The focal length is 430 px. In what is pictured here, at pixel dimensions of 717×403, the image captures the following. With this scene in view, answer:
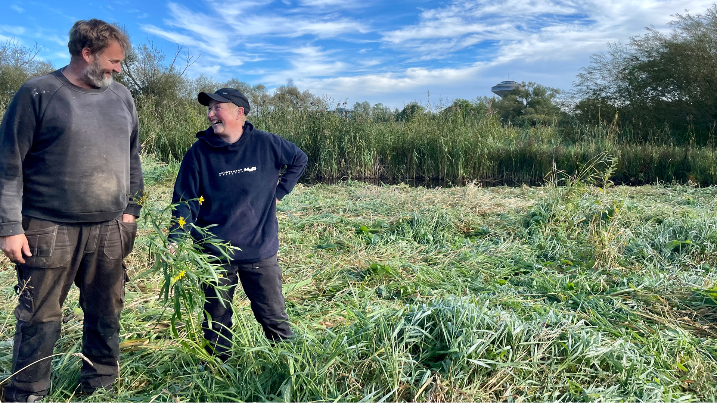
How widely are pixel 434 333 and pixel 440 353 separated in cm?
9

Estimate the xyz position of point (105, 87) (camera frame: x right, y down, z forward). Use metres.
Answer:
(-1.14, -0.51, 1.96)

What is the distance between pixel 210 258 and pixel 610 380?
182 centimetres

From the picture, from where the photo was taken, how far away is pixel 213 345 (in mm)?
2129

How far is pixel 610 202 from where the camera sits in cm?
450

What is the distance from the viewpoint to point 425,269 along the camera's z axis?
131 inches

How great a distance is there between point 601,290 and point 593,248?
64 cm

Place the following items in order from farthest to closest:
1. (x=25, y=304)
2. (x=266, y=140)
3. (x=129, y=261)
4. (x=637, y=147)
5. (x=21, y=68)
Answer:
(x=21, y=68), (x=637, y=147), (x=129, y=261), (x=266, y=140), (x=25, y=304)

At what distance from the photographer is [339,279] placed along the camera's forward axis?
10.7 feet

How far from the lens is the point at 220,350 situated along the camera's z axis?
2.12m

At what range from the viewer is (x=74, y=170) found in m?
1.83

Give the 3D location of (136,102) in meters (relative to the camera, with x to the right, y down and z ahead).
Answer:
(-6.86, -3.06, 13.39)

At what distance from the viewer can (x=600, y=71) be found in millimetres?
14016

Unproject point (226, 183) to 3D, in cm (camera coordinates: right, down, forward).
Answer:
(-64, -9, 210)

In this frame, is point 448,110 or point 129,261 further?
point 448,110

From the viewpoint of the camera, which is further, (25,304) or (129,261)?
(129,261)

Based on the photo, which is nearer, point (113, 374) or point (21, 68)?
point (113, 374)

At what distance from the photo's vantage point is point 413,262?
3.63 m

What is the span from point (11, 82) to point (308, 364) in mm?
20944

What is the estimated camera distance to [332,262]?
11.7 feet

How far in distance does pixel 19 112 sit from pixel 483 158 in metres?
7.84

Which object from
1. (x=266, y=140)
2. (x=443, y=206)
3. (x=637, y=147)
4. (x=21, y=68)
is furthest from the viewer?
(x=21, y=68)

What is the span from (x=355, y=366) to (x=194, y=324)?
707mm
